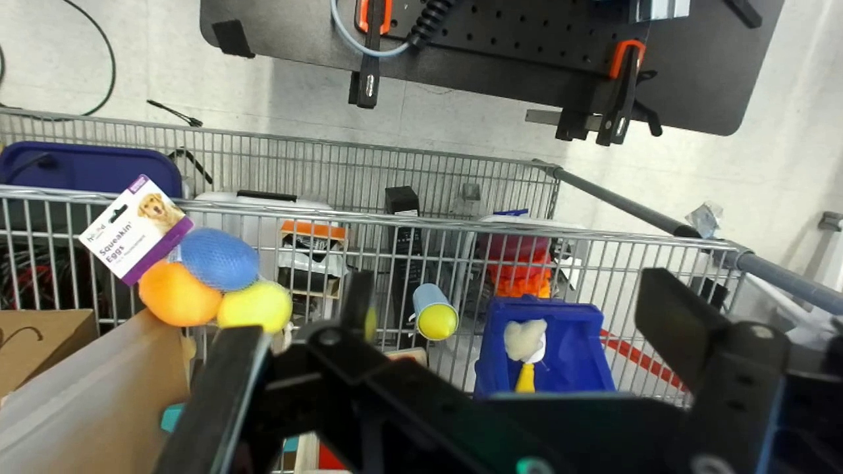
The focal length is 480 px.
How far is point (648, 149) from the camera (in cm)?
142.2
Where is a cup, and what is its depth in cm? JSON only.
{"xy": [437, 320], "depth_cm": 54.6}
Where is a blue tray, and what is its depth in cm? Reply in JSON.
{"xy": [571, 369], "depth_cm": 62.6}
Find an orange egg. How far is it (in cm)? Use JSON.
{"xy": [176, 297], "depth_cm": 50.8}
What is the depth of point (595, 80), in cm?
54.2
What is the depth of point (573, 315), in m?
0.583
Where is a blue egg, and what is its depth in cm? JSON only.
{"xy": [218, 257], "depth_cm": 50.3}
